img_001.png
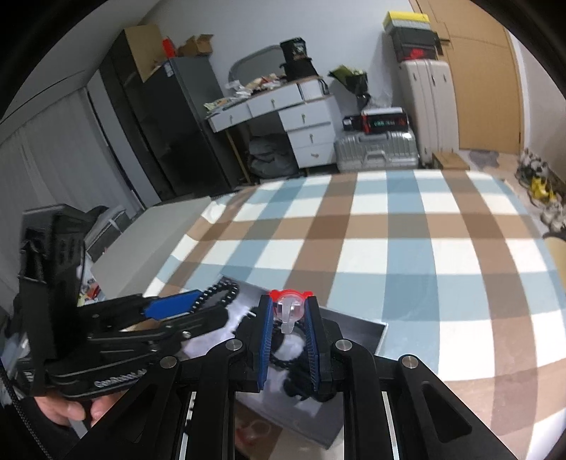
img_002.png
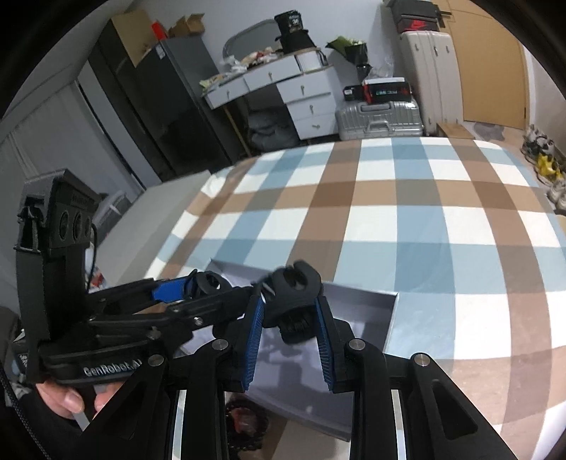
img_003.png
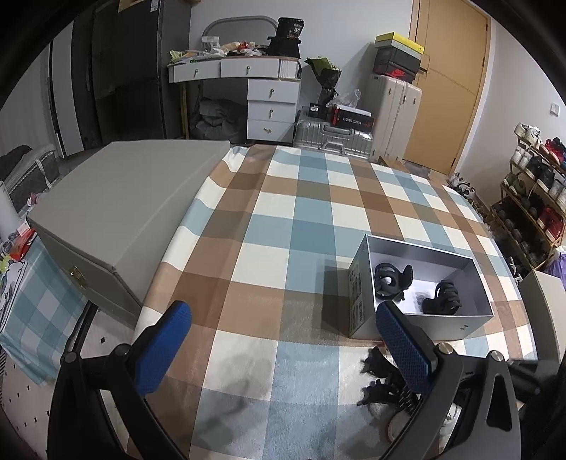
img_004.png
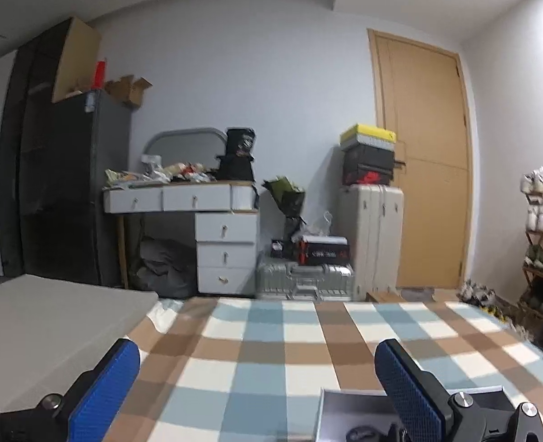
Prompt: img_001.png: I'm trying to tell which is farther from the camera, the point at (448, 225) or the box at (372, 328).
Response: the point at (448, 225)

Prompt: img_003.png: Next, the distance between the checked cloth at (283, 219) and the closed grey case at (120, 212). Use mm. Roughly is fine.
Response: approximately 246 millimetres

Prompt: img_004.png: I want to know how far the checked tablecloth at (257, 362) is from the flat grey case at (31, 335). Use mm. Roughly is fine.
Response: approximately 313 millimetres

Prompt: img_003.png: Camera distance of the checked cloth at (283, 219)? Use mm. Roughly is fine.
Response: approximately 330 millimetres

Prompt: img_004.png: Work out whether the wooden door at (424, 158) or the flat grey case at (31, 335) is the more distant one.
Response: the wooden door

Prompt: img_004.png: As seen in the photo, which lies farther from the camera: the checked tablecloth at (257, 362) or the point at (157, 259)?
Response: the point at (157, 259)

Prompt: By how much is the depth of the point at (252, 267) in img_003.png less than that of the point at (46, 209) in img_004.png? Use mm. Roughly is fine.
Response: 1247 millimetres

